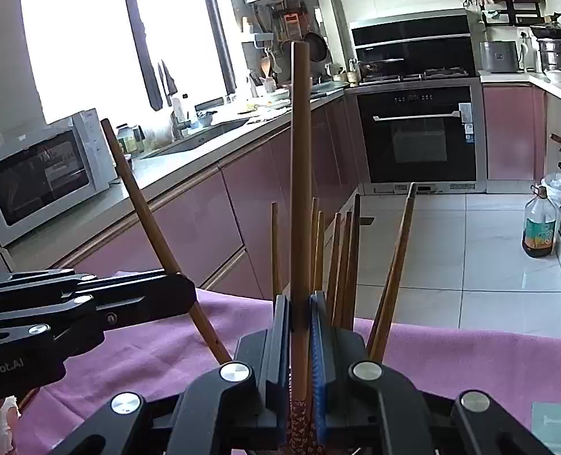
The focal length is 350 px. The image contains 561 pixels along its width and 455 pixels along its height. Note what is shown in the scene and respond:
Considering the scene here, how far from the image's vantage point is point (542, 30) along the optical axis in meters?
1.200

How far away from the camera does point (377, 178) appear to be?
92.59 inches

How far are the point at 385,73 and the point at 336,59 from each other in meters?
0.510

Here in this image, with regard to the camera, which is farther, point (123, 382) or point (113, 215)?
point (113, 215)

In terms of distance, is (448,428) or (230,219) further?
(230,219)

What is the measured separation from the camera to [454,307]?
4.227 ft

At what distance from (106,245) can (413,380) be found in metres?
0.723

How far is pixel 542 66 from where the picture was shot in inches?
52.63

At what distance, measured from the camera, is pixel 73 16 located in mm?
1171

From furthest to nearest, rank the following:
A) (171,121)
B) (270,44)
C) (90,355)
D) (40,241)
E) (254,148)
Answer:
(270,44), (171,121), (254,148), (40,241), (90,355)

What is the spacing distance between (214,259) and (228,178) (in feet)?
0.917

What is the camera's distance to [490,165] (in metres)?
1.919

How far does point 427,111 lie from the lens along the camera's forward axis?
1.956m

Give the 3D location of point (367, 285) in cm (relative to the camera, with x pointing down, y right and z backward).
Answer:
(27.0, 40.0, -157.6)

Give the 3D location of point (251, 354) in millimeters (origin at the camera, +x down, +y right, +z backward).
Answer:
(34, -8, -90)

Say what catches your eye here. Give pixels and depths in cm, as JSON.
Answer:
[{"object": "oil bottle", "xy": [537, 224], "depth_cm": 128.6}, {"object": "microwave", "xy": [43, 179], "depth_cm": 76.1}, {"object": "pink cloth", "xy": [523, 372], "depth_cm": 24.2}]

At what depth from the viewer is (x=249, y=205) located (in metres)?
1.282

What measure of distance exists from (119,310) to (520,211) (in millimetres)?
2189
